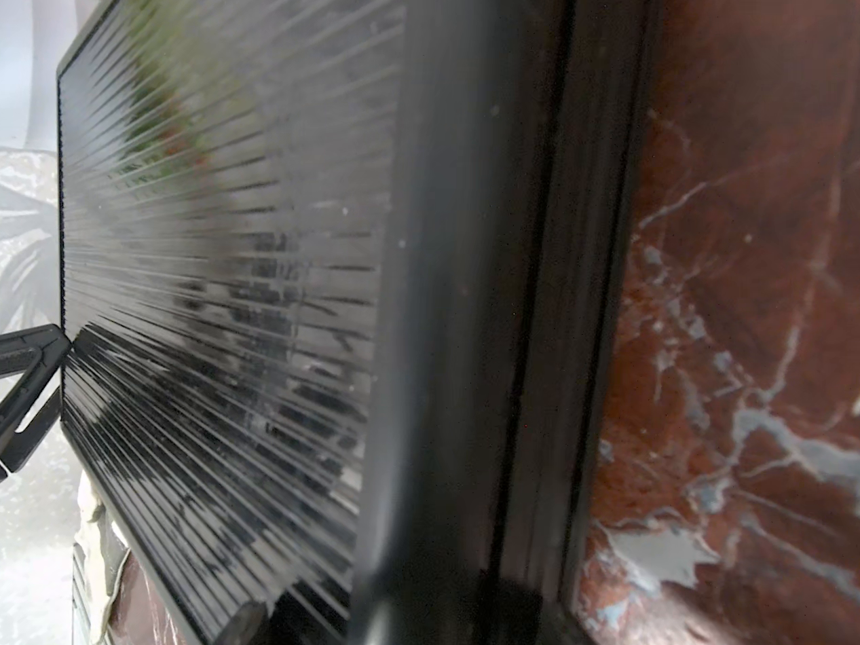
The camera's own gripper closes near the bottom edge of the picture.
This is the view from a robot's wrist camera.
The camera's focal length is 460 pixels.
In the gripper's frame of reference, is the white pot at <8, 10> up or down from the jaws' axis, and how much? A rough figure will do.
Move 14 centimeters up.
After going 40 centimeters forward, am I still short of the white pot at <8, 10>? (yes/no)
No
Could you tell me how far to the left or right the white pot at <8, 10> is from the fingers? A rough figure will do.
Maybe 24 centimeters to the left.
